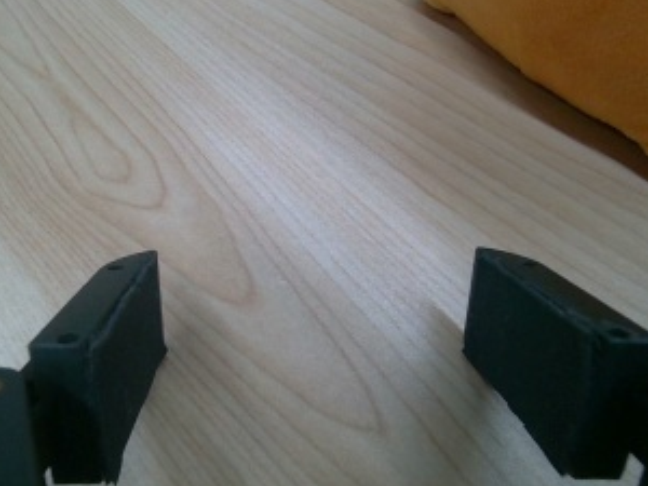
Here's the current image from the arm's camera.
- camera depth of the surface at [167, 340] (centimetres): 10.2
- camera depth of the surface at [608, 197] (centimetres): 13.3
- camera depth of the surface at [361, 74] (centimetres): 15.2
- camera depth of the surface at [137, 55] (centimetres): 14.9
